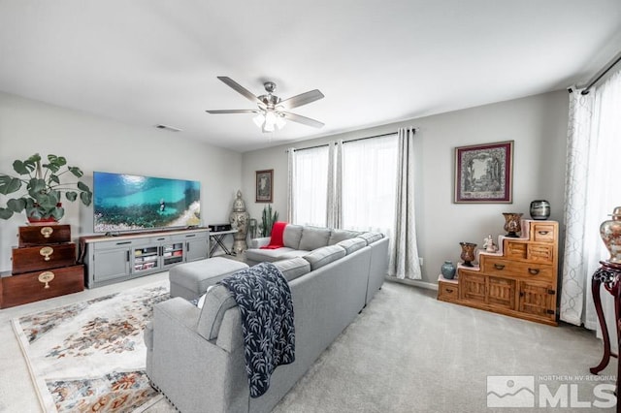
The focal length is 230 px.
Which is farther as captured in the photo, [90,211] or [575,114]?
[90,211]

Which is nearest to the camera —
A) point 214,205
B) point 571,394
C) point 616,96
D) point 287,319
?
point 287,319

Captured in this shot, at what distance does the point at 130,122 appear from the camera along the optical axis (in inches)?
154

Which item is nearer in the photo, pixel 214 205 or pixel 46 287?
pixel 46 287

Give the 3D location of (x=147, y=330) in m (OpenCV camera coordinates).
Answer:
(-1.06, 0.80, 1.49)

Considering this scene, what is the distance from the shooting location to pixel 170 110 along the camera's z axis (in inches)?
131

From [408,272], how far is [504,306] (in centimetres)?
116

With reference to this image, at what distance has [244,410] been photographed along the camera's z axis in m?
1.15

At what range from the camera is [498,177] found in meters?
2.96

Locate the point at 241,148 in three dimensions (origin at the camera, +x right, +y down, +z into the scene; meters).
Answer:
(-1.69, -1.41, 5.58)

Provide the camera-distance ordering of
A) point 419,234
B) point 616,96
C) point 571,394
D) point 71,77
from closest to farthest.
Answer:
point 571,394 < point 616,96 < point 71,77 < point 419,234

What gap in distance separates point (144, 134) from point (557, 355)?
20.0 ft

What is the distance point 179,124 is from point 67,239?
228 cm

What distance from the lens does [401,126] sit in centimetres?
368

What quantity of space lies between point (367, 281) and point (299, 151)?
10.1 ft

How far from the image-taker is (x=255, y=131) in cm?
420

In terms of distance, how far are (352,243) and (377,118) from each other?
2.19 meters

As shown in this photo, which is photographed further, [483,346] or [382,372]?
[483,346]

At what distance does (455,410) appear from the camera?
142cm

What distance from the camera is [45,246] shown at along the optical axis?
2838mm

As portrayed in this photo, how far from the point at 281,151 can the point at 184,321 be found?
4.34 meters

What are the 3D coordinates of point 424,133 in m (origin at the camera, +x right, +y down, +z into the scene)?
(1.73, -1.11, 3.48)

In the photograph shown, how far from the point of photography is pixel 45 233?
2.88 metres
